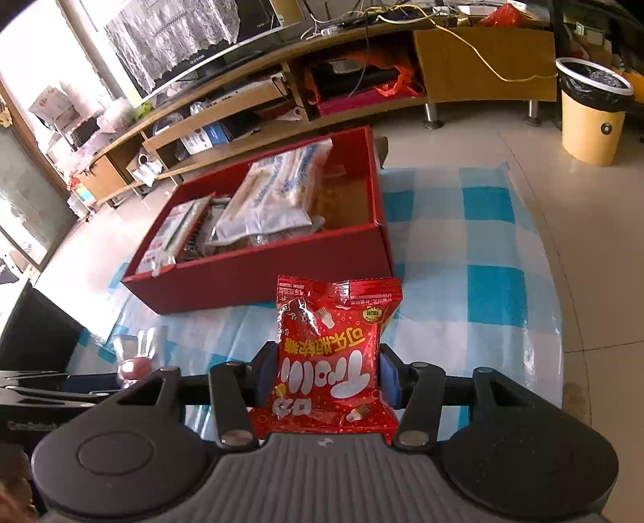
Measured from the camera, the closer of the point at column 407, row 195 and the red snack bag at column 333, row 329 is the red snack bag at column 333, row 329.
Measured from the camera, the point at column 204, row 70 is 101.3 cm away.
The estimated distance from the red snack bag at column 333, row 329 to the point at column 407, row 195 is 23.3 cm.
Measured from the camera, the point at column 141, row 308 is 35.1 cm away.
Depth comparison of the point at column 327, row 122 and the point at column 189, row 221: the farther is the point at column 327, row 122.
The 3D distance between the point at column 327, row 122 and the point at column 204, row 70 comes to 68.8 cm.
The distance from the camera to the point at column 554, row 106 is 69.0 cm.
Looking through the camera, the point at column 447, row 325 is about 21.5 cm away.
